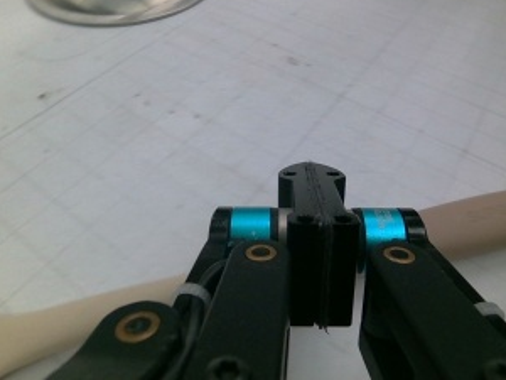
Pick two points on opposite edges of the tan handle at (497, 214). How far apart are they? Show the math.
Actual size ~ 2.3 cm
Endpoints: (492, 193), (505, 246)
Apparent size = sqrt((505 - 492)**2 + (246 - 193)**2) = 55 px
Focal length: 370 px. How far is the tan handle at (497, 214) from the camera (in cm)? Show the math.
Distance from the camera = focal length * actual size / apparent size = 370 * 2.3 / 55 = 15.5 cm
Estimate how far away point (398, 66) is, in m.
0.229
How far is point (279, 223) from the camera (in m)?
0.079
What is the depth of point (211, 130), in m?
0.190
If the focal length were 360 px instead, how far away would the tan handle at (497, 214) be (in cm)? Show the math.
Distance from the camera = focal length * actual size / apparent size = 360 * 2.3 / 55 = 15.1 cm
